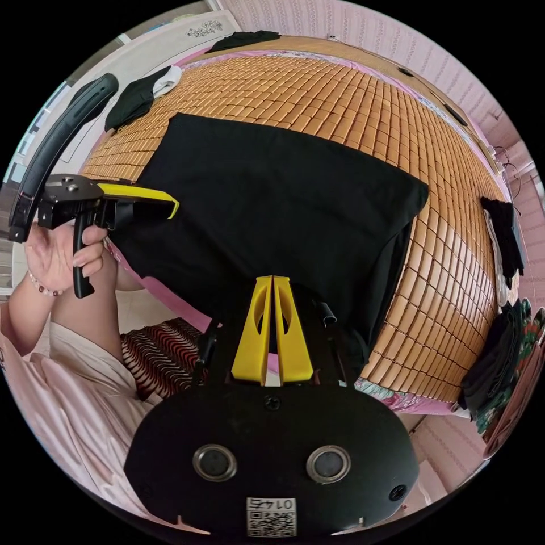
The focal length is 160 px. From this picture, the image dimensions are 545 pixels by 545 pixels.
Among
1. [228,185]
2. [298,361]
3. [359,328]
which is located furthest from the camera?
[228,185]

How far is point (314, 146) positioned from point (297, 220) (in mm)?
115

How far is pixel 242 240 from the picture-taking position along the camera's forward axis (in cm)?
16.1

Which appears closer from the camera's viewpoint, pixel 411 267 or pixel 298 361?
pixel 298 361

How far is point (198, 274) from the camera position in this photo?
0.538 ft

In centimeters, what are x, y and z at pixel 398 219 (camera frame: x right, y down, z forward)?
(13.8, -6.5, 13.8)

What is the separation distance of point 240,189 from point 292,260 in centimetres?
10.4

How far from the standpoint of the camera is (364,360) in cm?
13.4

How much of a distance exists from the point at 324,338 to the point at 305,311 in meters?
0.019

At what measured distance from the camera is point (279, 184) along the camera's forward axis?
0.162 meters

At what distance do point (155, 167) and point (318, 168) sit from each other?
252mm

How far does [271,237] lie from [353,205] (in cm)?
9.7

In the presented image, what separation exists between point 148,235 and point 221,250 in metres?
0.110

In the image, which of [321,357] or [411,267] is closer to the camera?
[321,357]

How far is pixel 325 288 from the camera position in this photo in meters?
0.150

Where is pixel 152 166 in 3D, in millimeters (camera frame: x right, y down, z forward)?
(-204, -188, 178)

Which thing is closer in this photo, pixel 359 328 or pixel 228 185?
pixel 359 328

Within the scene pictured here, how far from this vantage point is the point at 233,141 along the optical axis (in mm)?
171

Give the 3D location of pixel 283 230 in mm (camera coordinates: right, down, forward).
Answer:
(9, -50, 158)

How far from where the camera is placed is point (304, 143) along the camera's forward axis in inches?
6.40

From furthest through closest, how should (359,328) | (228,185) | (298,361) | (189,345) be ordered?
(189,345)
(228,185)
(359,328)
(298,361)

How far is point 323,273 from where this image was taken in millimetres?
151

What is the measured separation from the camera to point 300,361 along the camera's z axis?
0.203ft
